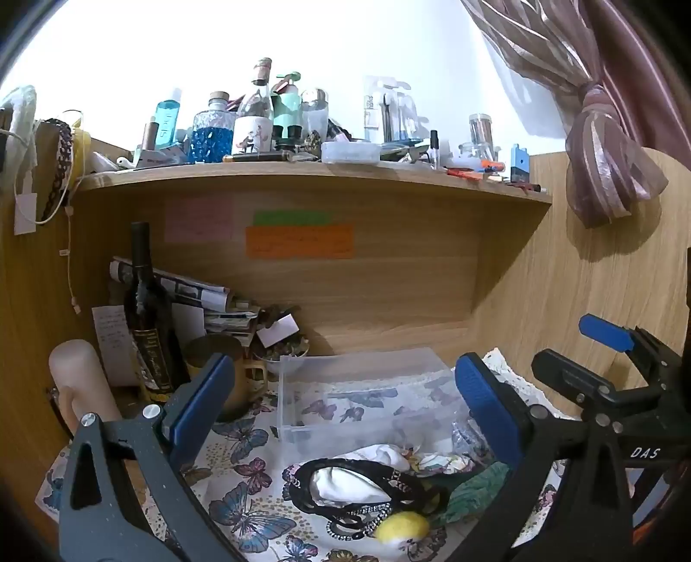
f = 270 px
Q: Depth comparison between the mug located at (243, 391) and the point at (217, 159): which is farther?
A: the mug located at (243, 391)
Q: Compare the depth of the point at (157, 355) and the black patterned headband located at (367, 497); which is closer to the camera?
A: the black patterned headband located at (367, 497)
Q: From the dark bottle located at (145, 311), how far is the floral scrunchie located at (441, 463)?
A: 38.0cm
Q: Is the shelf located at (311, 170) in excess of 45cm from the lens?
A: no
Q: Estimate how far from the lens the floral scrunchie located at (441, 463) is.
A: 21.0cm
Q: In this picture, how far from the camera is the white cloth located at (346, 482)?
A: 20.0cm
